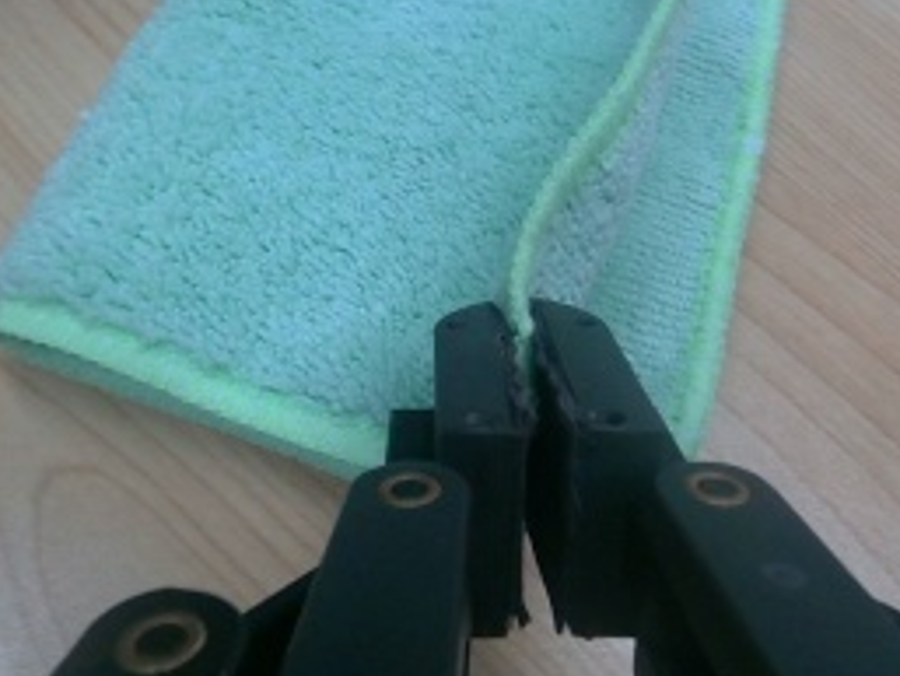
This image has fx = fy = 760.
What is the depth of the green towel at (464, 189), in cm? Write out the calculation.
Physical span ≈ 13.8 cm
Endpoints: (40, 189), (751, 189)
Span in pixels = 751 − 40 = 711 px
Depth = focal length × physical span / span in pixels = 760 × 13.8 / 711 = 14.8 cm
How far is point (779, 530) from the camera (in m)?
0.064
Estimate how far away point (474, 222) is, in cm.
14.3
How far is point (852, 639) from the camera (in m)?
0.052
